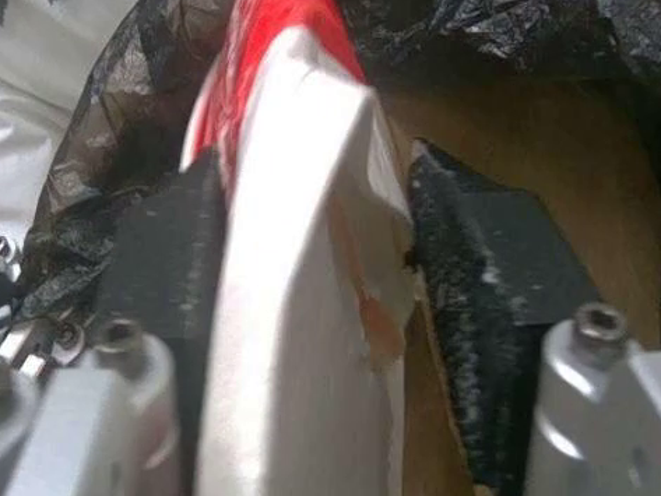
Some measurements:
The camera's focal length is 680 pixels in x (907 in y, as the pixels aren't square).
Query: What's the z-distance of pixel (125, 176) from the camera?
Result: roughly 228 mm
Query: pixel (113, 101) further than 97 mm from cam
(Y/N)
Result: Y
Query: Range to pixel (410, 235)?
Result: roughly 127 mm
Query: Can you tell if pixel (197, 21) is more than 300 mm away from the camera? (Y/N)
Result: N
